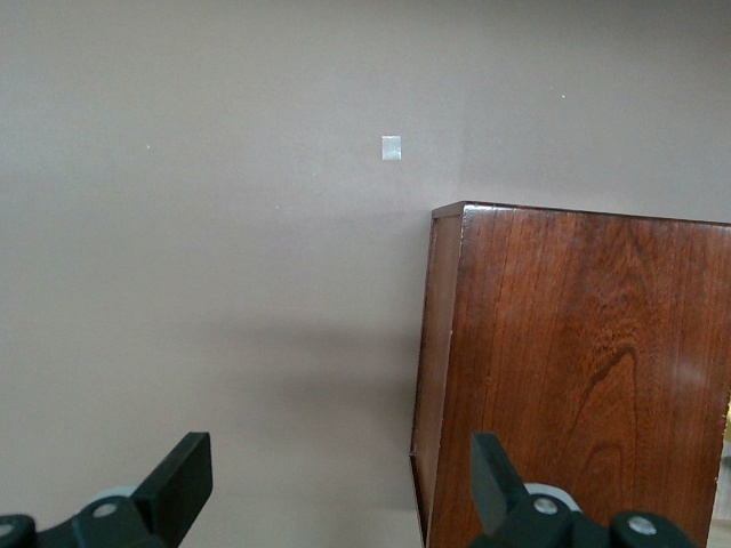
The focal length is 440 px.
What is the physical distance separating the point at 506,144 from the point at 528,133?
3.1cm

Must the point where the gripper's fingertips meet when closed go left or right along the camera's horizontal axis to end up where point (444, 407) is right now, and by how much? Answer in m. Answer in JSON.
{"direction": "right", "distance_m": 0.077}

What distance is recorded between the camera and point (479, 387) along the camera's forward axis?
387 millimetres

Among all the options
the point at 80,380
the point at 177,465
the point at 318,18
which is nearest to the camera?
the point at 177,465

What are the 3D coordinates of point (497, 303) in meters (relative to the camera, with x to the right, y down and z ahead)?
(0.110, 0.021, 0.379)

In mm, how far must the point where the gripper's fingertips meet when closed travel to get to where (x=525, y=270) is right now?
265

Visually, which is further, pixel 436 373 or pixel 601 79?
pixel 601 79

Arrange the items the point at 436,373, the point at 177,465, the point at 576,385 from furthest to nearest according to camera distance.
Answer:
1. the point at 436,373
2. the point at 576,385
3. the point at 177,465

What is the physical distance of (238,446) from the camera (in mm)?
611

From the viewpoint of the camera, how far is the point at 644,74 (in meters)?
0.559

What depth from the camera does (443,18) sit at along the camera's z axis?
0.550 meters

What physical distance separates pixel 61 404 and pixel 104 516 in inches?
24.72

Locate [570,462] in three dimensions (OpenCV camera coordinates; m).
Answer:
(0.182, 0.166, 0.396)

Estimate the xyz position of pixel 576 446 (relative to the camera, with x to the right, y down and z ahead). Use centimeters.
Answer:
(18.6, 15.1, 39.4)

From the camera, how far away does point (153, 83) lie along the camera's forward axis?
0.558 m

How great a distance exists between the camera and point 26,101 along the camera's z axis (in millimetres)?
560

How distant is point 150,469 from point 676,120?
2.782 ft

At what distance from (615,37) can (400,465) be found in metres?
0.628

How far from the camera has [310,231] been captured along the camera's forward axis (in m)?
0.579

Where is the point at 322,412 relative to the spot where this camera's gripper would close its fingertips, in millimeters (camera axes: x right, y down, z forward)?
(-53, 121, 441)

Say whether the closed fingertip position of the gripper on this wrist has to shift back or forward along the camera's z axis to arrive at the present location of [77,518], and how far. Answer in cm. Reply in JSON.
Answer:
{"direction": "back", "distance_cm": 6.1}

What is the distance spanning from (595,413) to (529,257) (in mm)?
154

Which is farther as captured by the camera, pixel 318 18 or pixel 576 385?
pixel 318 18

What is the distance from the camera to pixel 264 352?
59.6cm

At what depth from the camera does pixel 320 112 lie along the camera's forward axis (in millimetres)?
563

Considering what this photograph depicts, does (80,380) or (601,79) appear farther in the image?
(80,380)

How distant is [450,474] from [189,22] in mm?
600
